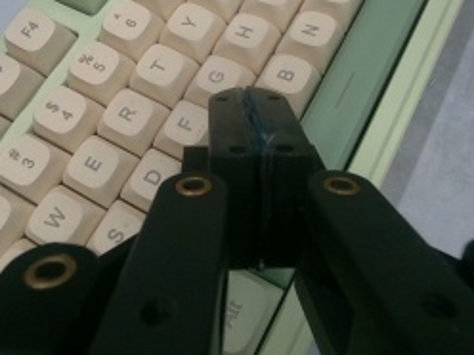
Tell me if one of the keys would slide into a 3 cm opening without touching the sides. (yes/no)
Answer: yes
